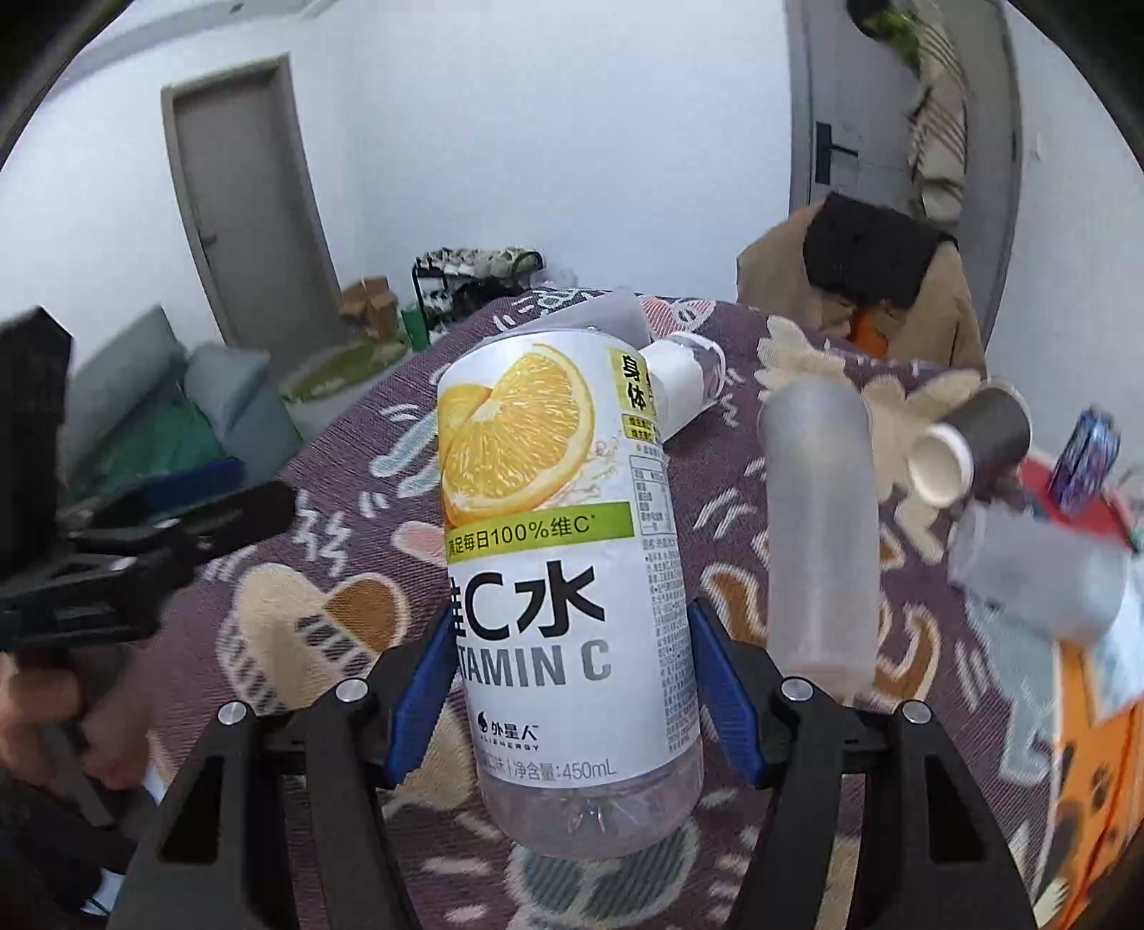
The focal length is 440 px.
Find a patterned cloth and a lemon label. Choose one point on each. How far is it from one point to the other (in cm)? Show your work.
Patterned cloth: at (292, 614), depth ≈ 24.6 cm
Lemon label: at (562, 547), depth ≈ 8.9 cm
Difference across the image ≈ 20.2 cm
Depth difference = 24.6 - 8.9 = 15.7 cm
Distance = √(difference across the image² + depth difference²) = √(20.2² + 15.7²) = 25.6 cm
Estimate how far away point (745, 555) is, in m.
0.260
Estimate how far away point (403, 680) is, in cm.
7.9
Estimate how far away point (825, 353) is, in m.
0.397
